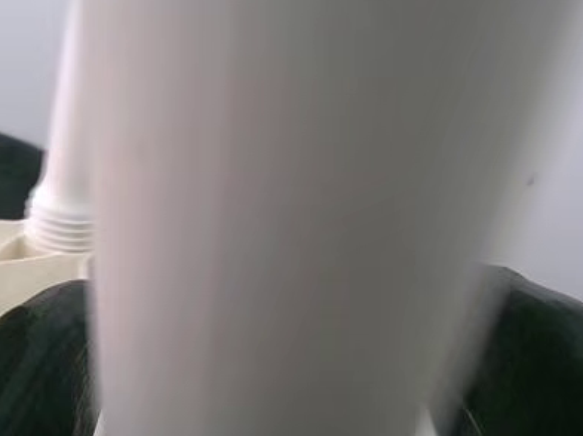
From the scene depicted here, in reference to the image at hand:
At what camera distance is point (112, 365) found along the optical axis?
6.1 centimetres

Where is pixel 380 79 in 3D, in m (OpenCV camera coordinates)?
(0.006, -0.010, 0.045)

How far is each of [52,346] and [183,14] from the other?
44 mm

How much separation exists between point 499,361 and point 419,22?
52 mm

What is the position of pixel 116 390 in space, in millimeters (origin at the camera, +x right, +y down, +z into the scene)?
(-19, 19, 62)

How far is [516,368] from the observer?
3.06 inches

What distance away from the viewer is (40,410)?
0.062 m

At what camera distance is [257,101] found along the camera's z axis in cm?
4.4

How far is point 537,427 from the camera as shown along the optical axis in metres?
0.073

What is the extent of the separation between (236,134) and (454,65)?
18 mm

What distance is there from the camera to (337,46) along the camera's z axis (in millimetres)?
43

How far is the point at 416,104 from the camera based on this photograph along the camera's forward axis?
48mm

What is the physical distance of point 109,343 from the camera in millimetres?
61

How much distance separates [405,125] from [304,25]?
12 mm

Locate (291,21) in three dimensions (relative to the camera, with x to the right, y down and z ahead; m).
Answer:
(0.000, -0.014, 0.042)

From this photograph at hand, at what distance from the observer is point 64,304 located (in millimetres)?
76
